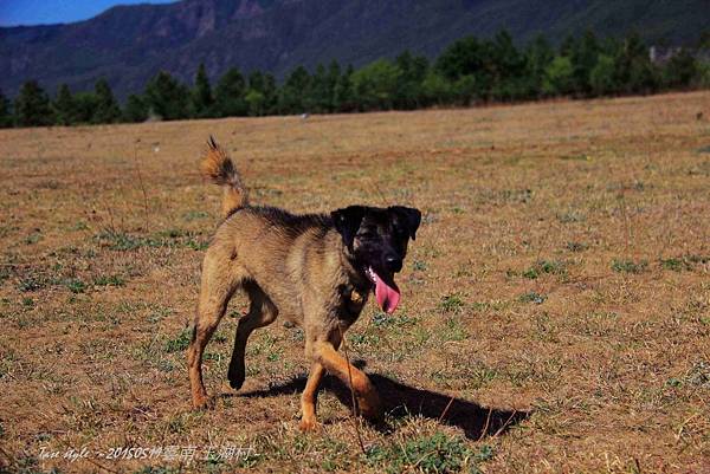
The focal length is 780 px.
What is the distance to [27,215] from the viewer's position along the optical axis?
15.4m

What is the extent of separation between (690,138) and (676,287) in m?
19.2

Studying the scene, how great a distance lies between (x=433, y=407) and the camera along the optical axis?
613 centimetres

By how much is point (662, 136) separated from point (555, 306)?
2106 centimetres

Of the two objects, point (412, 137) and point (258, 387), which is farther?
point (412, 137)

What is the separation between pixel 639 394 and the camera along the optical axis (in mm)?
6059

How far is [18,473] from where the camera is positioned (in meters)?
4.75

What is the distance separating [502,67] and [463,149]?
55.7 meters

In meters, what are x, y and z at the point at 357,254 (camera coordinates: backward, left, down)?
(-5.52, -0.02, 0.13)

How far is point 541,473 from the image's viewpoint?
484 cm

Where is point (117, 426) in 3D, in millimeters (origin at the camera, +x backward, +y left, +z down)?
(-5805, 1767, 1410)

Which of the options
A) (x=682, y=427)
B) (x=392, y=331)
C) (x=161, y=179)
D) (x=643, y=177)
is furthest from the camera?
(x=161, y=179)

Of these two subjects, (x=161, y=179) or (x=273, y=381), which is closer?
(x=273, y=381)

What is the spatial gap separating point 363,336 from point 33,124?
72822 mm

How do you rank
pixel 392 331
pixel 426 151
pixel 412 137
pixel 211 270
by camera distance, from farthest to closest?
pixel 412 137 > pixel 426 151 > pixel 392 331 > pixel 211 270

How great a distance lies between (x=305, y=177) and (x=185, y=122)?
3333 centimetres

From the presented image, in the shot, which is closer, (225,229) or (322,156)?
(225,229)

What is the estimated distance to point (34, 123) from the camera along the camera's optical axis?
240ft

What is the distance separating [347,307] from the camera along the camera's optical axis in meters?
5.69

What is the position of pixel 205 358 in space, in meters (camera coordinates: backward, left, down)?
(-7.55, 1.45, 1.18)

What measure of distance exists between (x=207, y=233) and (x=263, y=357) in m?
6.27

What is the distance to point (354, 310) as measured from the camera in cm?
571

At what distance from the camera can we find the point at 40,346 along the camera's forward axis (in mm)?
7781
